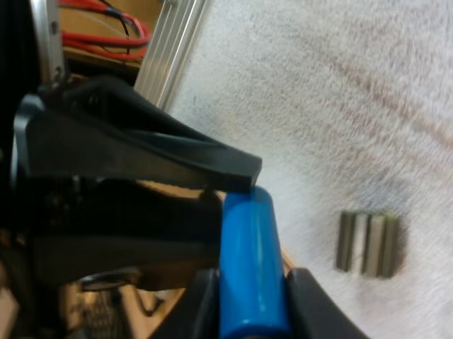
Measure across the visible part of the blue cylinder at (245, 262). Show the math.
Actual span ~ 1.5 cm
Edge pixels: (220, 263), (281, 262)
Apparent span = sqrt((281 - 220)**2 + (263 - 262)**2) = 61 px
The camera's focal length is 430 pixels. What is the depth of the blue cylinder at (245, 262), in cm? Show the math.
Depth = focal length * actual span / apparent span = 430 * 1.5 / 61 = 10.6 cm
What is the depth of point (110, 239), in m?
0.150
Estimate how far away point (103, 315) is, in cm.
61.7
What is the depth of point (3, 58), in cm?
14.7
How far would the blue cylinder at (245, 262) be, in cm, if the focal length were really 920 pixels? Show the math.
Depth = focal length * actual span / apparent span = 920 * 1.5 / 61 = 22.6 cm
